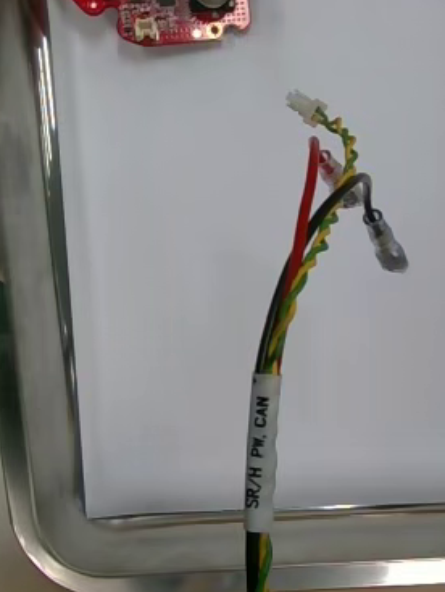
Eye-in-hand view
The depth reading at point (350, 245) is 0.26 meters.
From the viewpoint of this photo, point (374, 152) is 0.25 meters away.
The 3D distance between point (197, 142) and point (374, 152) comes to 0.07 meters.
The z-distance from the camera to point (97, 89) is 0.26 meters.
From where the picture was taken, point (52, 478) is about 0.26 meters away.
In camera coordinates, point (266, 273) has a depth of 0.26 meters.
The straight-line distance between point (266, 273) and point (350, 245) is 0.04 meters.
